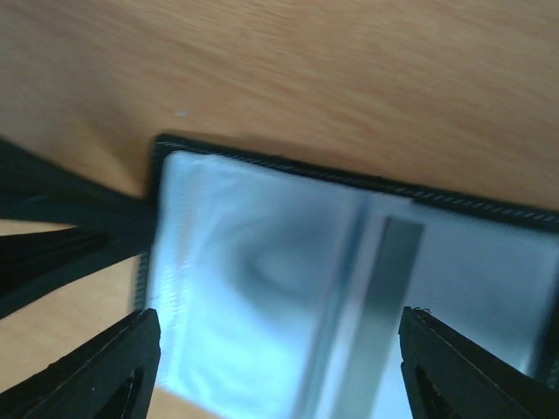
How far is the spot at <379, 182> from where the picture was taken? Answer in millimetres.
Depth: 119 mm.

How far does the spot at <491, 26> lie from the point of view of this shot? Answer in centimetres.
Somewhere near 10.7 cm.

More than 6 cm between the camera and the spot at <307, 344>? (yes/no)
Yes.

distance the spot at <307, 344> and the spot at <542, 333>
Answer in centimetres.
Around 7.7 cm, point to point.

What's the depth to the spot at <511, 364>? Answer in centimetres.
I'd say 11.1 cm.

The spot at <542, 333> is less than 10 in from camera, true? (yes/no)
Yes.

